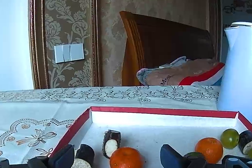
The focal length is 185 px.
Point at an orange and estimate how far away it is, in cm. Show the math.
Location: (125, 162)
Opposite edges: (109, 160), (143, 165)
Apparent size = √((143 - 109)² + (165 - 160)²) = 34 px
True size ≈ 4.3 cm
Depth = focal length · true size / apparent size = 185 · 4.3 / 34 = 23.4 cm
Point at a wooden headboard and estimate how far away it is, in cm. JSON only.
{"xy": [158, 43], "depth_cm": 135.2}
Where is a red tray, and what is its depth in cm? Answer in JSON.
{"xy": [164, 111], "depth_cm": 35.0}
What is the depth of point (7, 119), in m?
0.385
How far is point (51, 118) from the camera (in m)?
0.398
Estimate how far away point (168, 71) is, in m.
1.128
